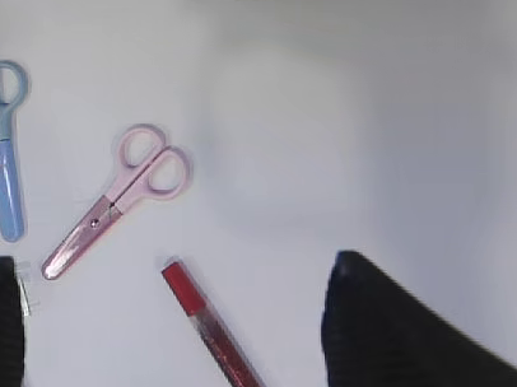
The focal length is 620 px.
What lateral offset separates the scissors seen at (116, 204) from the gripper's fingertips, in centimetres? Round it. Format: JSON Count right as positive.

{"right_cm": -3}

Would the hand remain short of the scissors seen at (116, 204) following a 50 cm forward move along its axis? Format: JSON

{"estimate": false}

